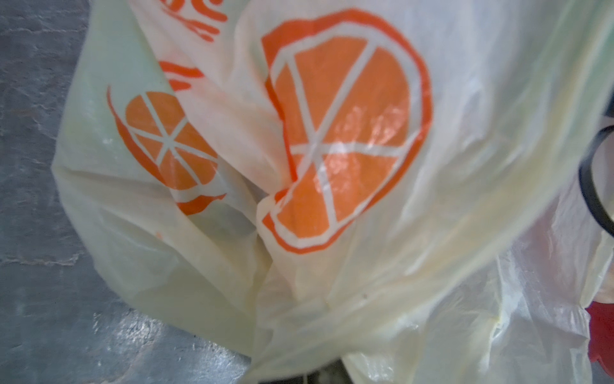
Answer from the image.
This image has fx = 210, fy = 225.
1. What is the depth value of the surface at (66, 263)? Give it in millimeters.
approx. 108 millimeters
2. How far is the surface at (53, 55) from where the picture was taken? Give it in millimeters.
approx. 111 millimeters
3. What's the range from the camera to the surface at (64, 16)? Give it in millimeters.
approx. 115 millimeters
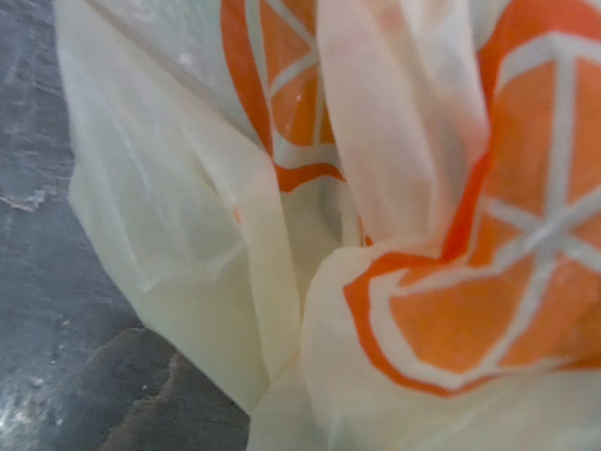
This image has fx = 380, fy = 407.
4. What is the depth value of the surface at (200, 374)? Give it in millimeters.
approx. 110 millimeters
5. How far is the surface at (15, 252) from where the picture was taken? Give it in millimeters.
approx. 99 millimeters
6. What's the range from the camera to the surface at (142, 365)? Give it in millimeters.
approx. 106 millimeters
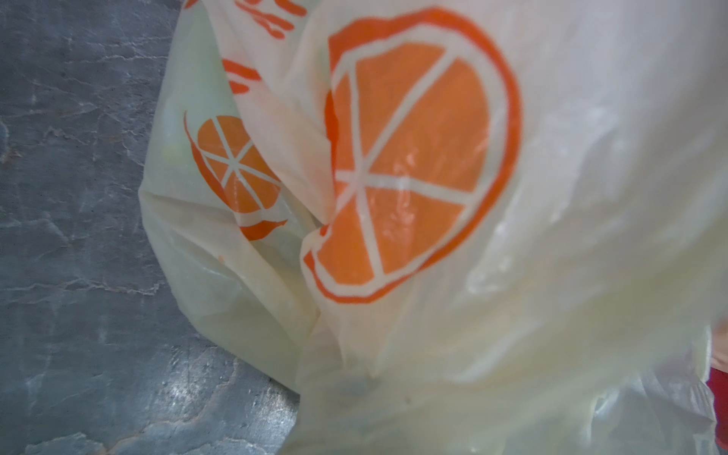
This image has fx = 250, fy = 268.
7. What is the depth value of the surface at (61, 212)? Give it in millimeters.
approx. 117 millimeters
8. How far is the surface at (62, 269) from where the picture was taken? Give it in millimeters.
approx. 115 millimeters
9. What's the range from the camera to the surface at (68, 232)? Give it in millimeters.
approx. 117 millimeters
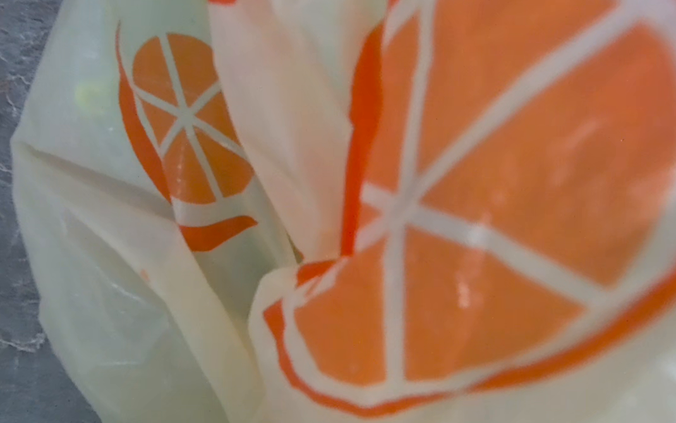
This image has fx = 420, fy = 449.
10. What is the depth value of the surface at (23, 410)? Give it in millimeters.
approx. 112 millimeters
11. How far is the surface at (20, 267) from where the picture was taken? Give it in millimeters.
approx. 119 millimeters
12. What's the range from the camera to the surface at (43, 399)? Give it in millimeters.
approx. 114 millimeters
